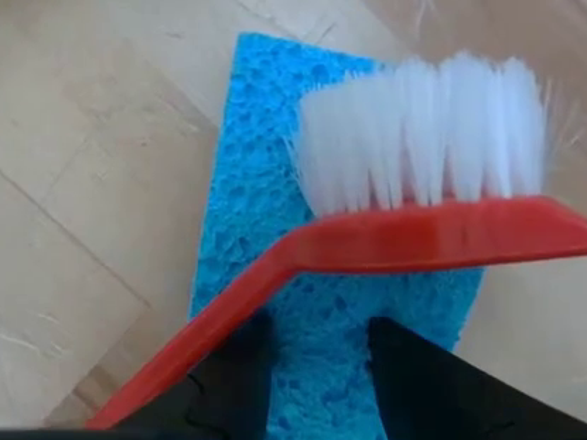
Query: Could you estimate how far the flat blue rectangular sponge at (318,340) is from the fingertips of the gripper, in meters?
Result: 0.002
